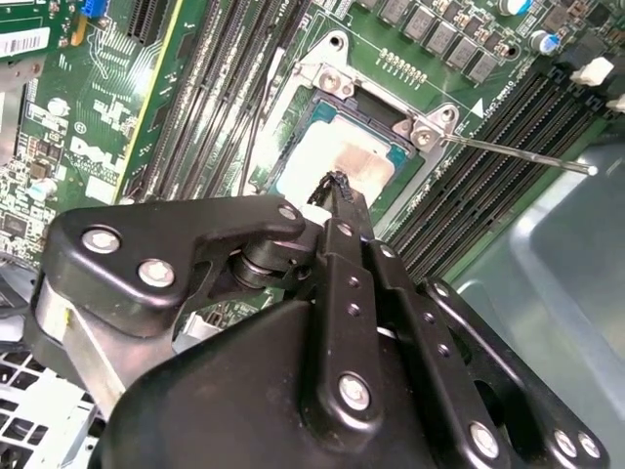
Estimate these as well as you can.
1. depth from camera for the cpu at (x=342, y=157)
Approximately 17.0 centimeters.
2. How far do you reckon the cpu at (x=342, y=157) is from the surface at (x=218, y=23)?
Approximately 7.2 centimeters.
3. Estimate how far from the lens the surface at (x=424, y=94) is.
Approximately 16.1 centimeters.
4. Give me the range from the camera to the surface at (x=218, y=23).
Approximately 14.8 centimeters.
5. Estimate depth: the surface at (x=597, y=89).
Approximately 14.6 centimeters.
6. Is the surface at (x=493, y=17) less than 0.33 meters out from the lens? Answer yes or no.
Yes.
